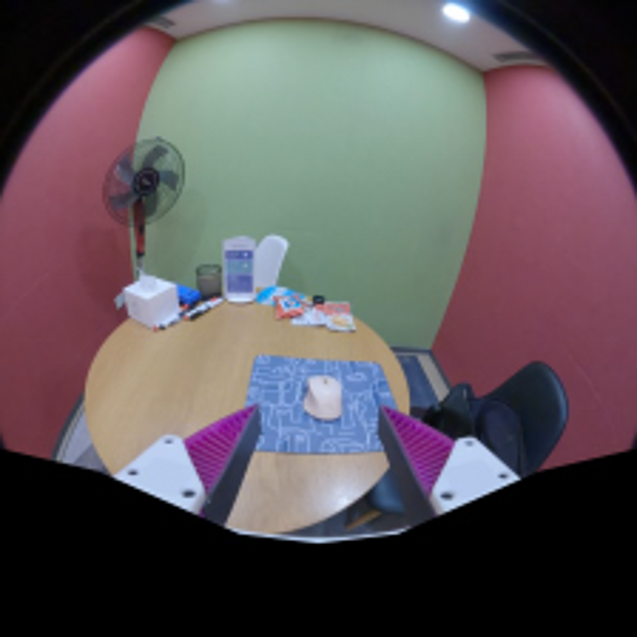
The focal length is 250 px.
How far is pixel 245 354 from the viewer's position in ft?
1.853

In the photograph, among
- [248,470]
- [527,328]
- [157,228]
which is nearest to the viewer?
[248,470]

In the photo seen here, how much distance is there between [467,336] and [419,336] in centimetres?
46.2

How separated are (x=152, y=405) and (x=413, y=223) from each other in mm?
1593

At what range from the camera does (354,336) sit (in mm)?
695

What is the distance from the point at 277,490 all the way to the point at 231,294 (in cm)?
61.1

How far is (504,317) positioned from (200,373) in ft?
4.822

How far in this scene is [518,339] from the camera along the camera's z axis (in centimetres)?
99.6

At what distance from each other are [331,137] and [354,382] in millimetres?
1316

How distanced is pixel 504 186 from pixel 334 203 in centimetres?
111.2

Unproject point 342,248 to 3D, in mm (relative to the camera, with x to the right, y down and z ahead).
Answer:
(148, -430, 1510)

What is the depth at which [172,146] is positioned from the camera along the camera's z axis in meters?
0.808

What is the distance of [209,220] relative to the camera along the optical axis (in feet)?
4.455

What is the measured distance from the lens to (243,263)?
724 millimetres

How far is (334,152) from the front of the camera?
119.1 centimetres

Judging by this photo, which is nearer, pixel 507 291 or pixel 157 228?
pixel 507 291

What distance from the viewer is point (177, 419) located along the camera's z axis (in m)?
0.368

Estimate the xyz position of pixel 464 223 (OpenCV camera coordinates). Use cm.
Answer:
(100.5, -65.1, 140.8)

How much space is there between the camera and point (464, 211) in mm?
1367

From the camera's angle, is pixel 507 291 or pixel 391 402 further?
pixel 507 291

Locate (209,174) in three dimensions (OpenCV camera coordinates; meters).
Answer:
(-0.660, -0.857, 1.205)

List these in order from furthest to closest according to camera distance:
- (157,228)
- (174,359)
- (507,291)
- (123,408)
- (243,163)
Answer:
(157,228), (243,163), (507,291), (174,359), (123,408)

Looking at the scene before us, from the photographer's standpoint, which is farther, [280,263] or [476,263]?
[476,263]
